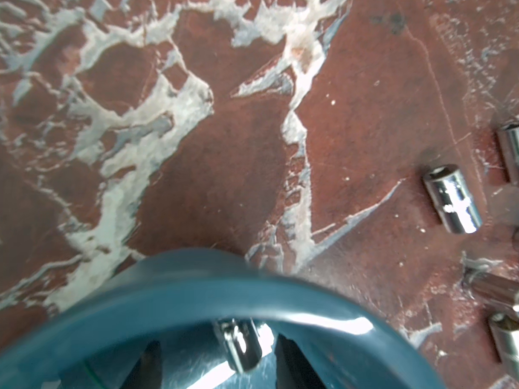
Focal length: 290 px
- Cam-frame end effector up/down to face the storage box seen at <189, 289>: Up.
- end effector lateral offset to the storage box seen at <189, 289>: Left by 0.2 inches.
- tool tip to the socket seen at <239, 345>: 0.3 inches.
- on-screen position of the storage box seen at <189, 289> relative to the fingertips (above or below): Above.
